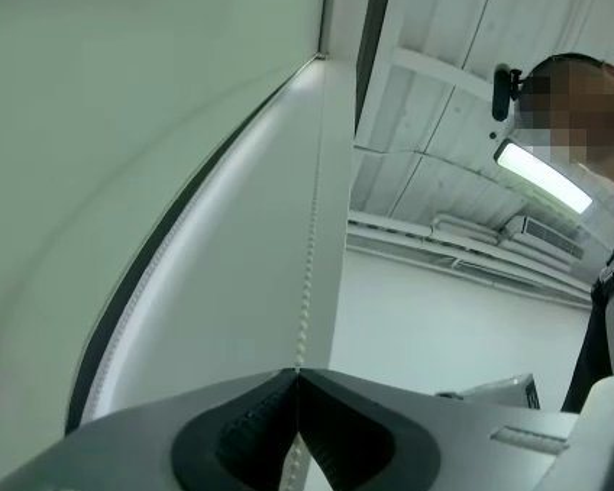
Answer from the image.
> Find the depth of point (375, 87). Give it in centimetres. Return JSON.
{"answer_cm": 112}
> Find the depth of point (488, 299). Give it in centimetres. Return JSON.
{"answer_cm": 196}
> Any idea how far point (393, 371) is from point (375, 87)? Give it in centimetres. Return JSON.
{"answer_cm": 201}
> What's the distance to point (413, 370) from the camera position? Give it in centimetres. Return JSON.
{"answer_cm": 158}
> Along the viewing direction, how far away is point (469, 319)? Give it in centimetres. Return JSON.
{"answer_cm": 184}
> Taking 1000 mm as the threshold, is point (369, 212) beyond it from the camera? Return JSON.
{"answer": true}
